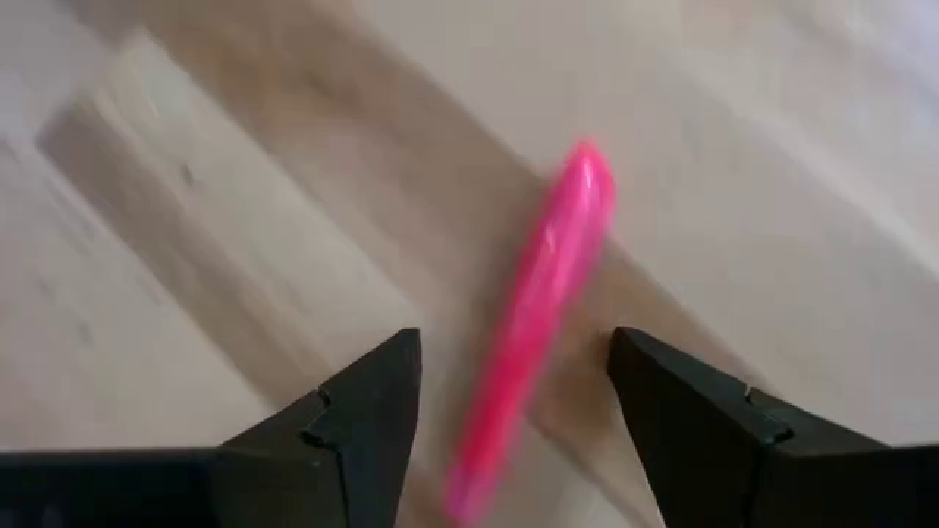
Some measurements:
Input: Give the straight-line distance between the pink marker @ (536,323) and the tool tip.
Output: 1.4 cm.
